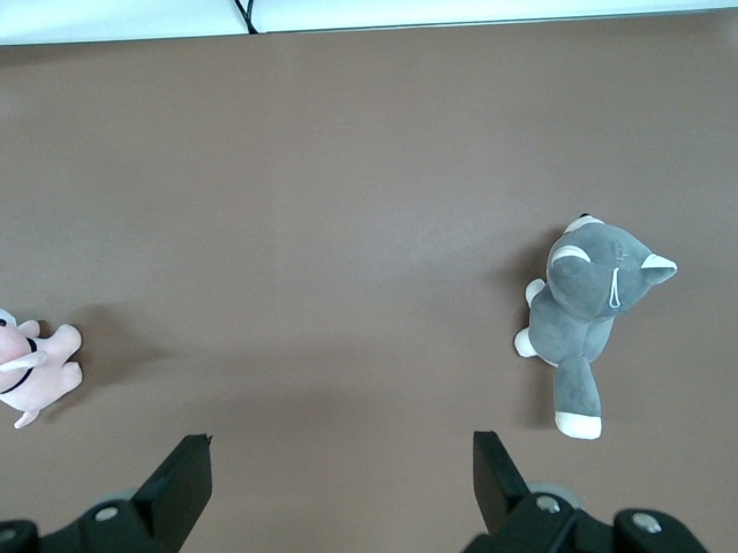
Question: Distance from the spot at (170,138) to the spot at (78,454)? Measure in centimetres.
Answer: About 47.9 cm.

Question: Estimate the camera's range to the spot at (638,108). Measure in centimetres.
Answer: About 64.5 cm.

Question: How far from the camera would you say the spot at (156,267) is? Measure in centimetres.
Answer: About 64.5 cm.

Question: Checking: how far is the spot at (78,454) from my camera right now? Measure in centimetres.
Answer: About 64.2 cm.

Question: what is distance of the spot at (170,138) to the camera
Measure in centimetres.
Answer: About 64.8 cm.

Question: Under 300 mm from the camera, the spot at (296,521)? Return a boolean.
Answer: False

